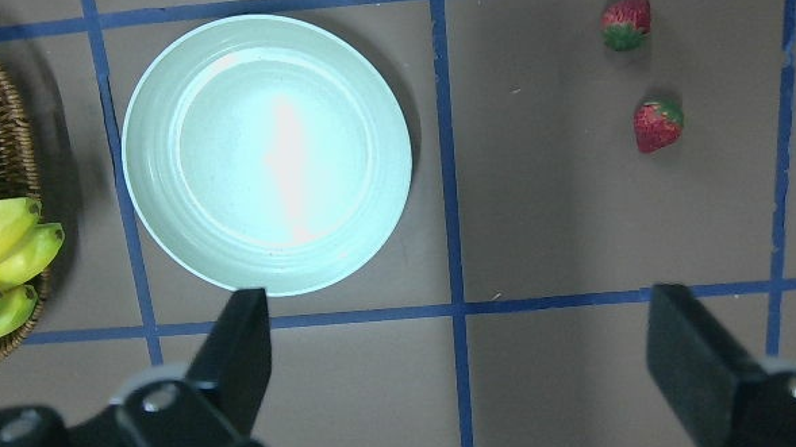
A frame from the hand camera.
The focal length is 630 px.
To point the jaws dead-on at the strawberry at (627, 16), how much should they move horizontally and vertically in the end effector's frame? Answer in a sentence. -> For the TCP to aim directly at the strawberry at (627, 16), the required in-plane correction is 0.119 m to the right and 0.069 m up.
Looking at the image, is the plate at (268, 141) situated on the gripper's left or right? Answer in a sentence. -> Relative to the gripper, the plate is on the left.
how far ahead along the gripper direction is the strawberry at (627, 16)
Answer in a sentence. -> The approach depth from the fingertips to the strawberry at (627, 16) is about 0.265 m.
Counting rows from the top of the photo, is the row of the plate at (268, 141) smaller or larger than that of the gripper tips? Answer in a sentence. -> The row number is smaller for the plate at (268, 141).
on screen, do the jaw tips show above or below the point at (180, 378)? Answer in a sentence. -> In the image, the jaw tips are above the point at (180, 378).
